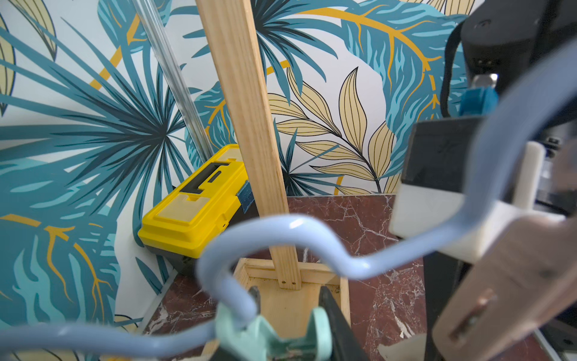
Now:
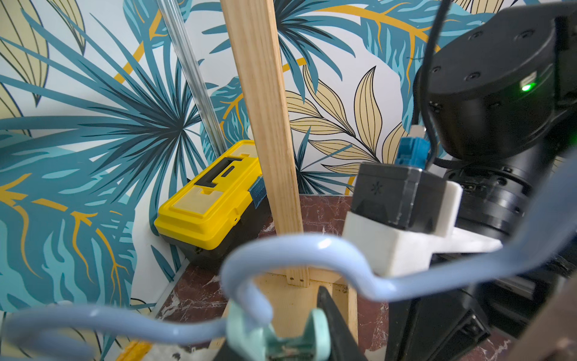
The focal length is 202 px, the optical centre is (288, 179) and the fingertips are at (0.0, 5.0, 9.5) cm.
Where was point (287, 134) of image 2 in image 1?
[271, 135]
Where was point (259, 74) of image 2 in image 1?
[239, 75]
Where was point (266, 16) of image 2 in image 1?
[243, 16]
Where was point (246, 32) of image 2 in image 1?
[224, 33]
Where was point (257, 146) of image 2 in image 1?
[241, 148]
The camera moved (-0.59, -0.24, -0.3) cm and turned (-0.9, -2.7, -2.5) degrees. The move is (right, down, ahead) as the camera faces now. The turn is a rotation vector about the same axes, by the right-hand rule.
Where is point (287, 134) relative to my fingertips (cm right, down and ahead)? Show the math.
Same point in image 1: (271, 135)
Lens distortion: small
Corrected for the turn = (271, 135) rotated by (0.9, 2.7, 2.5) degrees = (283, 131)
Shift in x = 283 - 287 = -4 px, too small to triangulate
Depth by eye ~ 24.4 cm
Right of the camera ~ -0.1 cm
Down from the camera ~ -5.1 cm
From the fingertips = (right, down, depth) - fingertips = (-0.1, -5.1, 24.4) - (0.0, 5.0, 9.5) = (-0.1, -10.1, 14.9) cm
Between the fingers? no
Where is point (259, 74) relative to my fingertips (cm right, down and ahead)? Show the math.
Same point in image 1: (239, 75)
Lens distortion: small
Corrected for the turn = (239, 75) rotated by (0.9, 2.7, 2.5) degrees = (253, 70)
Shift in x = 253 - 259 = -6 px, too small to triangulate
Depth by eye ~ 21.1 cm
Right of the camera ~ -3.0 cm
Down from the camera ~ -10.3 cm
From the fingertips = (right, down, depth) - fingertips = (-3.0, -10.3, 21.1) - (0.0, 5.0, 9.5) = (-3.0, -15.3, 11.6) cm
Between the fingers? no
